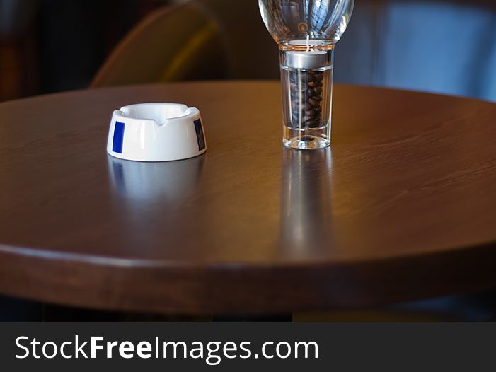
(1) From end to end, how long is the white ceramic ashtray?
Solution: 0.08 m
